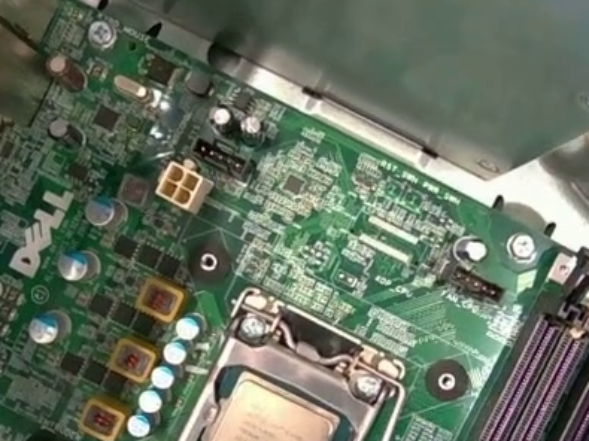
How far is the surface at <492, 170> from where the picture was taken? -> That's 165mm.
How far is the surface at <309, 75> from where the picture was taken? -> That's 167mm.
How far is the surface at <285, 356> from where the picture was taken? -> That's 159mm.
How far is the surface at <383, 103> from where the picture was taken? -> That's 159mm.
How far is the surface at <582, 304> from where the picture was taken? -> That's 152mm.
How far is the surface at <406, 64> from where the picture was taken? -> That's 129mm.
